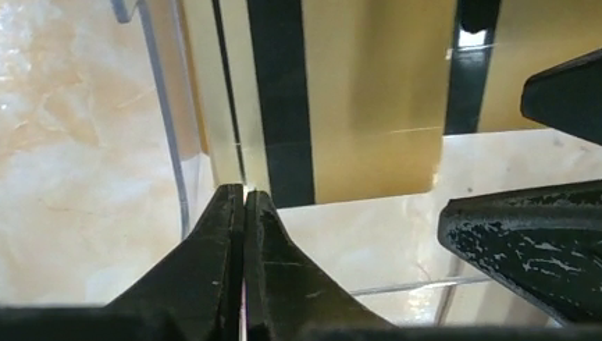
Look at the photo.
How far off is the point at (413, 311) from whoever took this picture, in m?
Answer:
0.266 meters.
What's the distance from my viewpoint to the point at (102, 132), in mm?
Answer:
190 millimeters.
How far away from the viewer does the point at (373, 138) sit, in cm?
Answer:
16.4 centimeters.
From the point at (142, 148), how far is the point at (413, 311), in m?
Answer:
0.139 meters.
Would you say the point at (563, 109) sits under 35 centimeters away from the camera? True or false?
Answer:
True.
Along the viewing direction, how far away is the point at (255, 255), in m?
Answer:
0.100 meters.
